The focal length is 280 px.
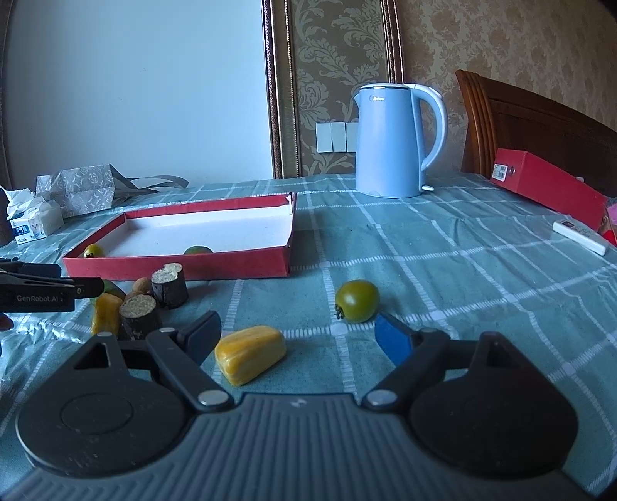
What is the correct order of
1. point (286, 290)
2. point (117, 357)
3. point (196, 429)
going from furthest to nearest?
point (286, 290) > point (117, 357) > point (196, 429)

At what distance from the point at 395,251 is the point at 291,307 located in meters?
0.156

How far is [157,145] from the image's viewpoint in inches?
31.98

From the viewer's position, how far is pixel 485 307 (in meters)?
0.218

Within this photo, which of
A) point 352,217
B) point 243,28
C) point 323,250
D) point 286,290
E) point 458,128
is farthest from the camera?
point 458,128

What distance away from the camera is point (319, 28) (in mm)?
660

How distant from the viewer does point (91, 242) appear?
360 mm

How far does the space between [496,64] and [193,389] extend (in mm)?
1265

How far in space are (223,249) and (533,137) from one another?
3.736 ft

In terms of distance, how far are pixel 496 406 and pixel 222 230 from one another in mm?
410

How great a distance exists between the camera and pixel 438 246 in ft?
1.106

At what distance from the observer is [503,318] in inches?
7.87

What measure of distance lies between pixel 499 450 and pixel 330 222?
40.8cm

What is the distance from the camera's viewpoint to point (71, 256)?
0.311 meters

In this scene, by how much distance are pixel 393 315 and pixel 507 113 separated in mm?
984

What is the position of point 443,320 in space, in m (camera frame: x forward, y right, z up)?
(0.214, 0.122, -0.064)

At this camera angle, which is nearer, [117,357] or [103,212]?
[117,357]

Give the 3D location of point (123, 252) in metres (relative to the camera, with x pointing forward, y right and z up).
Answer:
(0.373, -0.260, -0.012)

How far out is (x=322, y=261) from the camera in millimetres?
324

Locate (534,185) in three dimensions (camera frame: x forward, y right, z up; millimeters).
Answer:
(446, 502, 125)

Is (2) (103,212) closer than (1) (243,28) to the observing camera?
Yes

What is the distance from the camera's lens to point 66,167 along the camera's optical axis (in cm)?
81.8

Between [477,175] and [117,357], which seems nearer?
[117,357]
